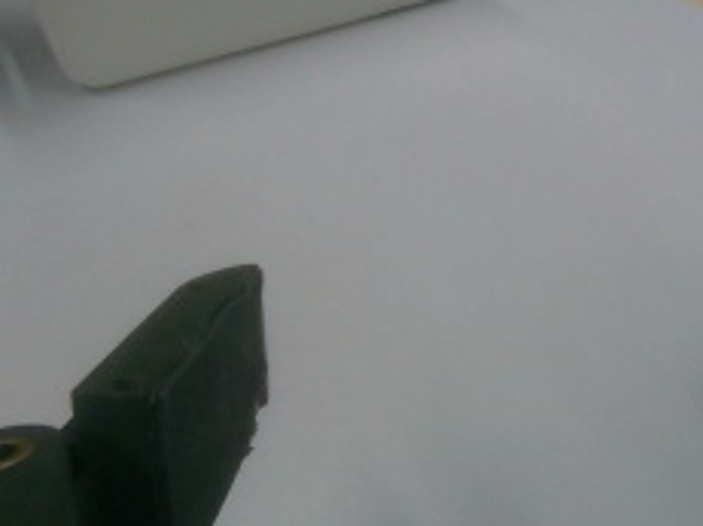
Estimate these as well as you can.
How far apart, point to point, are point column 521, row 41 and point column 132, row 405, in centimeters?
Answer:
About 37.5cm.
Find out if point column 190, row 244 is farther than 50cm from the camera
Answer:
No.
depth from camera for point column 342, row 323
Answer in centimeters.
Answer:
About 23.9cm.
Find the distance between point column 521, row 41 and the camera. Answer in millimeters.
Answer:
About 387mm.
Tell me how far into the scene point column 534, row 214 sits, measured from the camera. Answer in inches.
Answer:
About 10.8in.
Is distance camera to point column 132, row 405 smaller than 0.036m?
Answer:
No.
